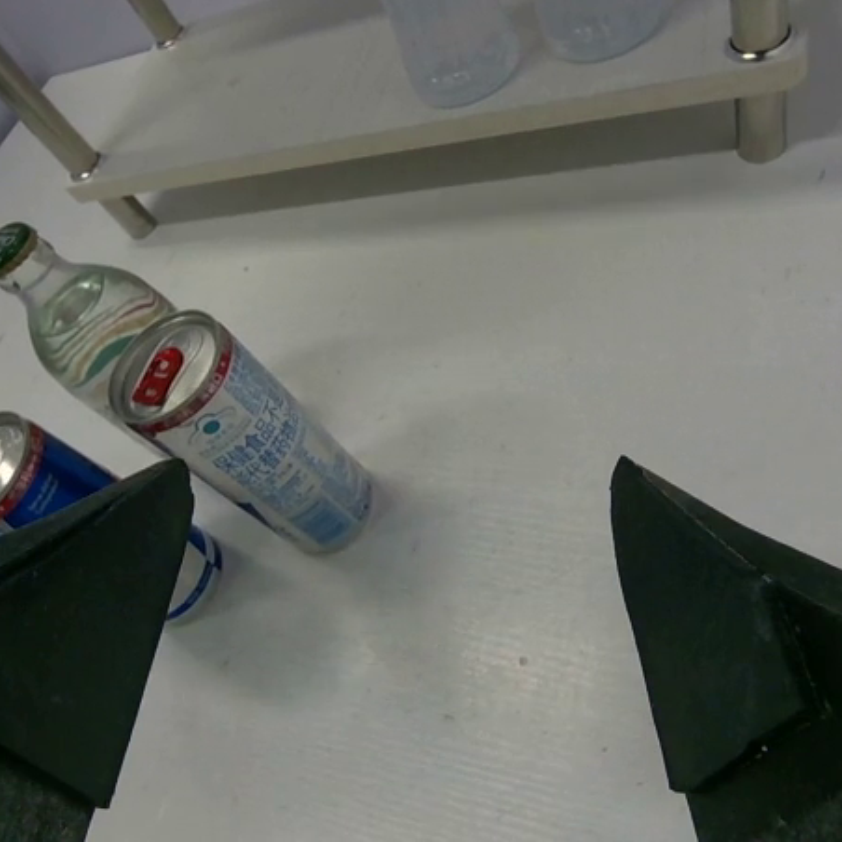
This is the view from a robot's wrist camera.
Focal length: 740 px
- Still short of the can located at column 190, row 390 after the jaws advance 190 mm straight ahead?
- No
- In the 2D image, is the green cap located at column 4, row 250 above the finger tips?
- Yes.
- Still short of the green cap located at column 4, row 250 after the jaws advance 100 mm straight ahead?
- Yes
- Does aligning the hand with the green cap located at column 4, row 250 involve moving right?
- No
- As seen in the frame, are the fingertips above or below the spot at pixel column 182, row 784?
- In the frame, the fingertips are above the spot at pixel column 182, row 784.
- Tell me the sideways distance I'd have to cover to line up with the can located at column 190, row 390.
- It's 0.080 m left.
